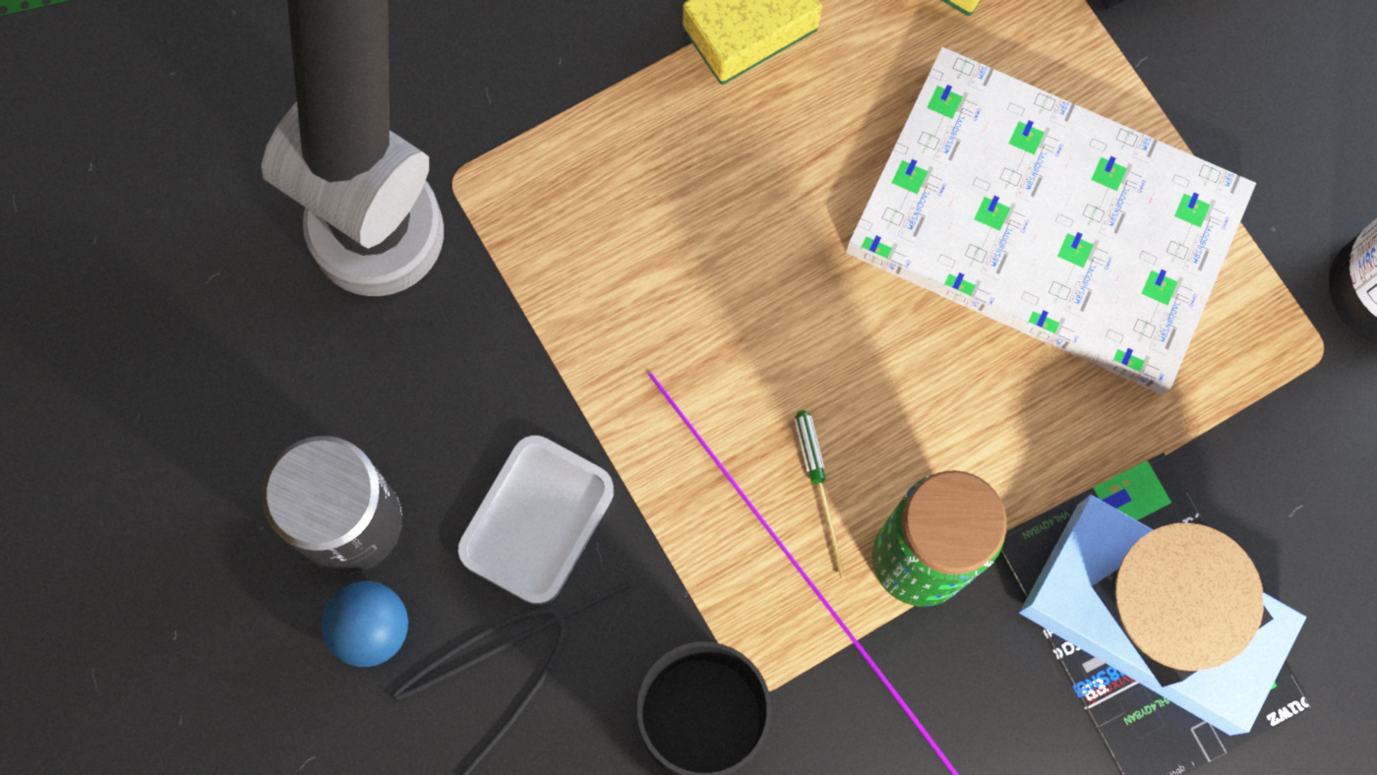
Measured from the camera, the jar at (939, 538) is 1.1 m away.
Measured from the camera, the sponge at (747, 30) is 1.3 m away.
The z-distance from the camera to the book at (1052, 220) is 1.2 m.
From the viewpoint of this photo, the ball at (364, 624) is 1.1 m away.
